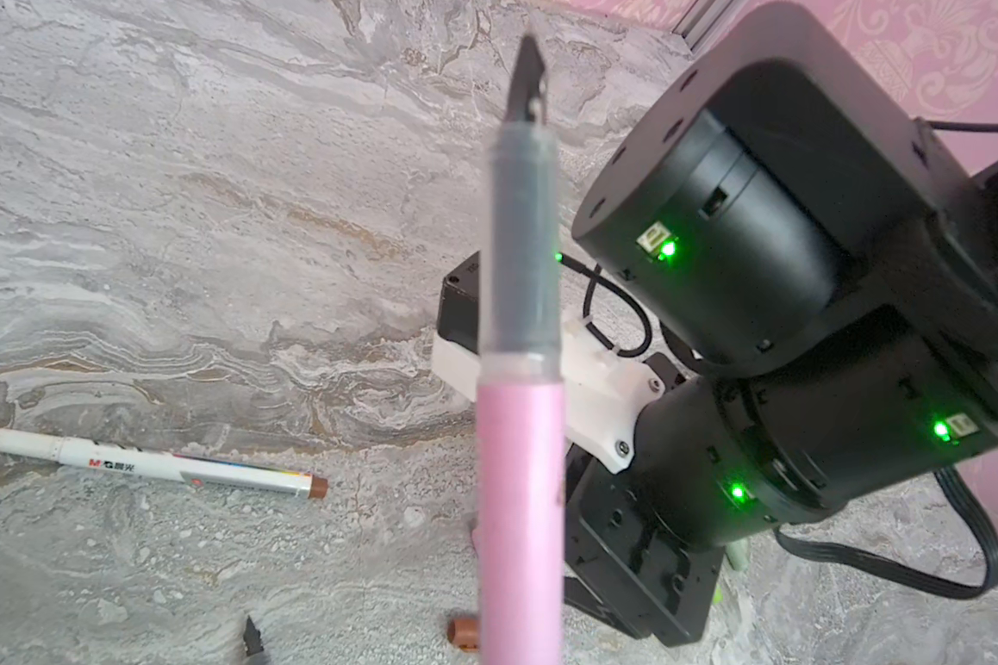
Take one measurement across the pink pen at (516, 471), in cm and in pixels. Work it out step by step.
Actual span ≈ 1.1 cm
Edge pixels: (479, 472), (562, 471)
Apparent span = √((562 - 479)² + (472 - 471)²) = 83 px
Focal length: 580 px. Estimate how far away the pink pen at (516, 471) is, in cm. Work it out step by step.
Depth = focal length × actual span / apparent span = 580 × 1.1 / 83 = 7.7 cm
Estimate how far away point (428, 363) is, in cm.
33.5
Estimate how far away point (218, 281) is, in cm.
29.2
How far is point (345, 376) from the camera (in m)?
0.305
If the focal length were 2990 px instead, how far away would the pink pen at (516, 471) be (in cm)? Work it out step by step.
Depth = focal length × actual span / apparent span = 2990 × 1.1 / 83 = 39.6 cm
